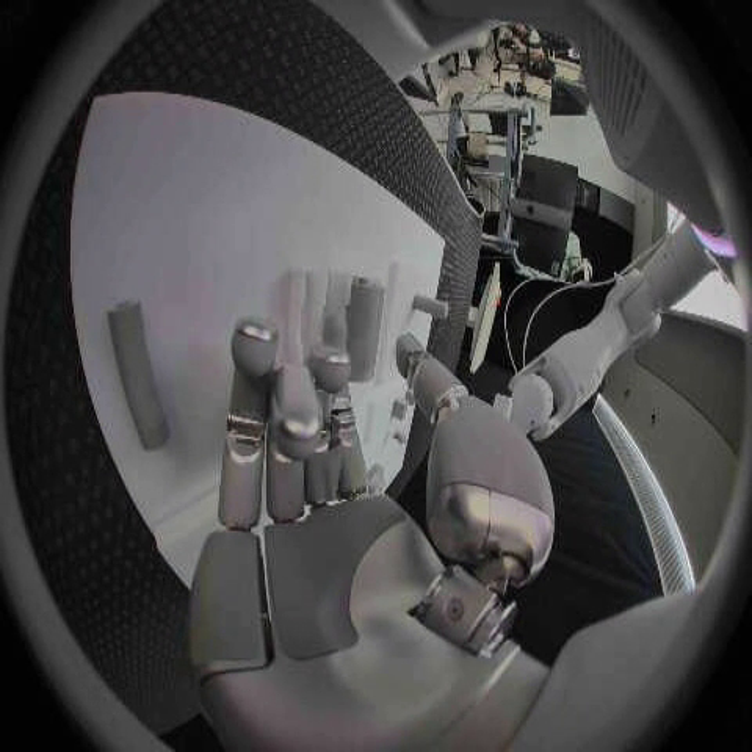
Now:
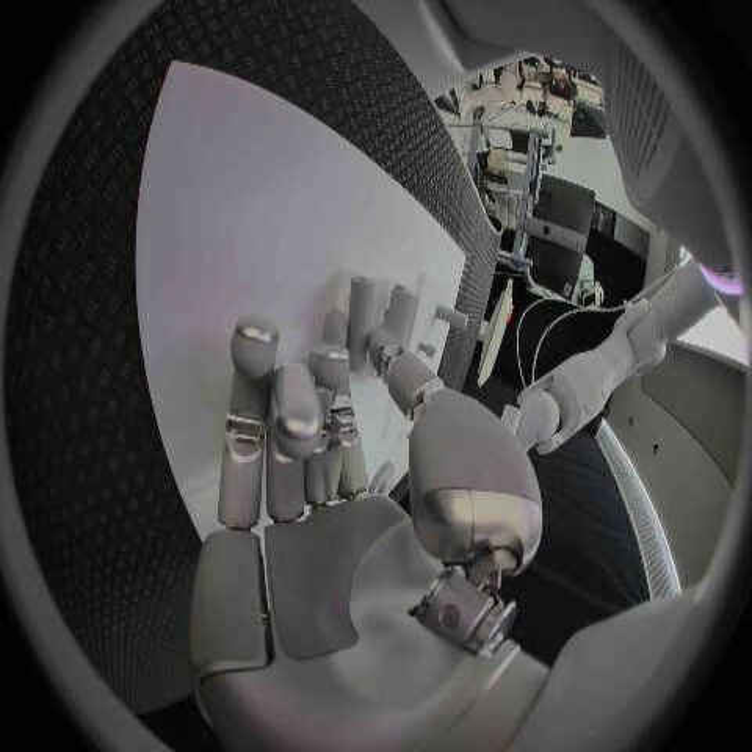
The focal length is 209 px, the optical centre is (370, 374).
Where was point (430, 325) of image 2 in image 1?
[408, 316]
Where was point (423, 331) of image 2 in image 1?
[401, 322]
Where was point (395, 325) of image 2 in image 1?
[364, 319]
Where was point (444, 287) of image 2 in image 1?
[423, 276]
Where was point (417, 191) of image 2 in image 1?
[385, 179]
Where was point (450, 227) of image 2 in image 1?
[426, 214]
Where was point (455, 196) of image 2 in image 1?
[432, 184]
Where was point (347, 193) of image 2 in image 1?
[302, 189]
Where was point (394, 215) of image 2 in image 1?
[359, 206]
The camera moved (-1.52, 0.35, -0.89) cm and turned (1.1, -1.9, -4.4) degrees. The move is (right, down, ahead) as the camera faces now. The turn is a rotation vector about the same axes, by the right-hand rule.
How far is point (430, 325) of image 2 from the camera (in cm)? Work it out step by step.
Same point in image 1: (408, 316)
Lens distortion: too large to triangulate
Depth by eye ≈ 26.9 cm
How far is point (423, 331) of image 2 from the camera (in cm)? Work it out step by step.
Same point in image 1: (401, 322)
Lens distortion: too large to triangulate
Depth by eye ≈ 25.8 cm
